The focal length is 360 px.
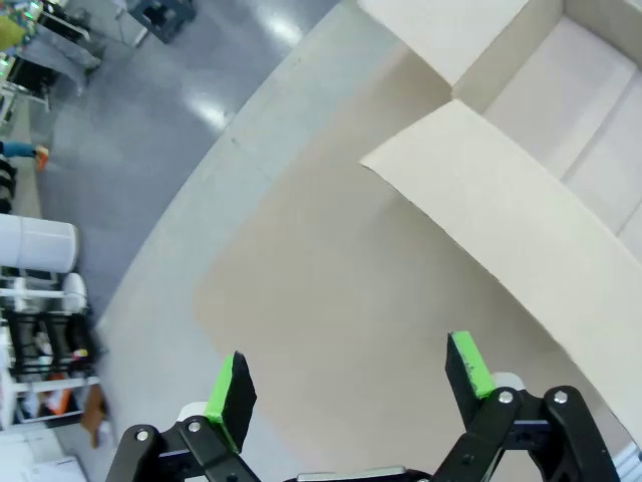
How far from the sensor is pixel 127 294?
163.5cm

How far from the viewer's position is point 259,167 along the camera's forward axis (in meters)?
1.482

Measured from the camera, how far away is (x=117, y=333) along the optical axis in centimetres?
162.3

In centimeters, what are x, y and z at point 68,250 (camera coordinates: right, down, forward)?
(-143.9, 1.1, 180.8)

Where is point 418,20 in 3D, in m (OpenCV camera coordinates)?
(0.106, -0.229, 0.306)

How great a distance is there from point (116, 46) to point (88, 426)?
2.516 meters

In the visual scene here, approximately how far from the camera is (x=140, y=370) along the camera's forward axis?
5.064ft

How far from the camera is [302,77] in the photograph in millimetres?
1480

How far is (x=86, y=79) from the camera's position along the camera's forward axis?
7.025 ft

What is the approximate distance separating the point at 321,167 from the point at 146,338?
4.763 feet

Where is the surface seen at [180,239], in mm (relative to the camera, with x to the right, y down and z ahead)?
(-603, -42, 1573)

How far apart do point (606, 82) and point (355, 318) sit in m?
0.484

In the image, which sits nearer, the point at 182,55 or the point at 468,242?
the point at 468,242

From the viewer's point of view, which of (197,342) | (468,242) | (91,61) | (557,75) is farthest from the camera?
(91,61)

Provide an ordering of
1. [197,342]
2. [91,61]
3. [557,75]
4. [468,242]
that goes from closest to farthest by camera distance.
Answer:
1. [468,242]
2. [557,75]
3. [197,342]
4. [91,61]

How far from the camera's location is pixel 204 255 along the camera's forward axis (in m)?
1.514

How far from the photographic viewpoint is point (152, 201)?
1.674m

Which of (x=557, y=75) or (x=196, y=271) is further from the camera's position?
(x=196, y=271)

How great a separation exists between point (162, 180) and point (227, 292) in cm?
141.0

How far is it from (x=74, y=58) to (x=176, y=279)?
198.1 cm

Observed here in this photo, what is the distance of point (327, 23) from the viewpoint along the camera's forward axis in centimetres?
148.8

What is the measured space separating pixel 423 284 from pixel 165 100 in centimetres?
186.7

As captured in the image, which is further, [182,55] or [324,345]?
[182,55]
